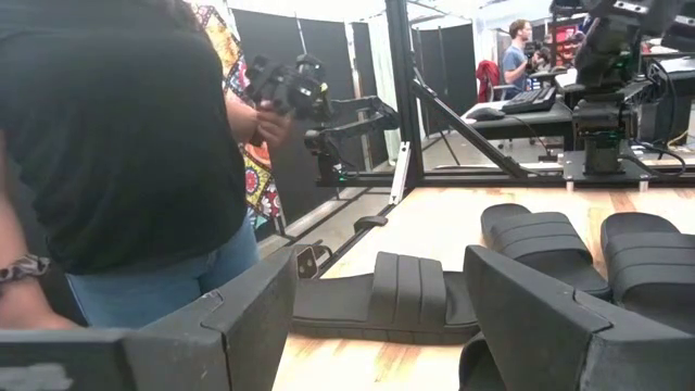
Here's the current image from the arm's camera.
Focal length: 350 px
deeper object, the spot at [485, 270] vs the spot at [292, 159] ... the spot at [292, 159]
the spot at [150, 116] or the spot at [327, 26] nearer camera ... the spot at [150, 116]
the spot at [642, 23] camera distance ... 45.4 cm
